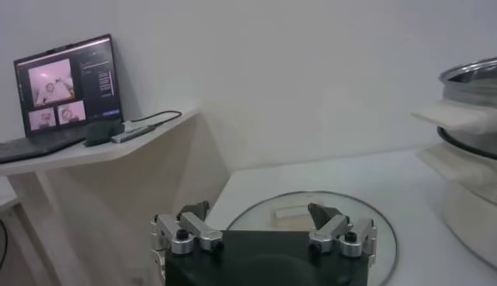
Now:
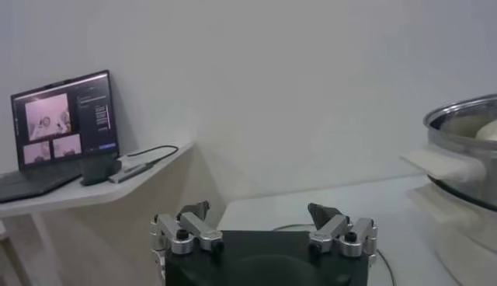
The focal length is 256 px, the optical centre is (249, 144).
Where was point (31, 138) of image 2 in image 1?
[36, 104]
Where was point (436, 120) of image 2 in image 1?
[454, 78]
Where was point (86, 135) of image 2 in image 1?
[90, 101]
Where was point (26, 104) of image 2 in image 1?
[30, 70]
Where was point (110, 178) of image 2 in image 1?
[113, 138]
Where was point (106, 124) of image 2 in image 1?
[109, 90]
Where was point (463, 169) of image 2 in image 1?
[481, 119]
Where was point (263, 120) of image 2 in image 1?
[269, 87]
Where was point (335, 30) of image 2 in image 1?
out of view
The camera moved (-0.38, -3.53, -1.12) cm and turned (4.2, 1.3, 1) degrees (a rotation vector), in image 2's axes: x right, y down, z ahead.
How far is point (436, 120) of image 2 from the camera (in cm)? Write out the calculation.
Match in image 1: (454, 78)
Lens distortion: small
Corrected for the turn = (454, 78) rotated by (-4.2, -1.3, -1) degrees = (440, 95)
Parallax in y = 95 - 120 = -25 px
Pixels from centre = 95 - 144 = -49 px
Depth = (focal length * move down - pixels from centre * move ahead) / parallax = (256 * (-3.53) - (-49) * (-1.12)) / (-25) = (-903.68 - 54.88) / (-25) = -958.56 / (-25) = 38.3 cm
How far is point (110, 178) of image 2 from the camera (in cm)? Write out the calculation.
Match in image 1: (113, 138)
Lens distortion: small
Corrected for the turn = (113, 138) rotated by (-4.2, -1.3, -1) degrees = (105, 159)
Parallax in y = 159 - 178 = -19 px
Pixels from centre = 159 - 144 = 15 px
Depth = (focal length * move down - pixels from centre * move ahead) / parallax = (256 * (-3.53) - 15 * (-1.12)) / (-19) = (-903.68 - (-16.8)) / (-19) = -886.88 / (-19) = 46.7 cm
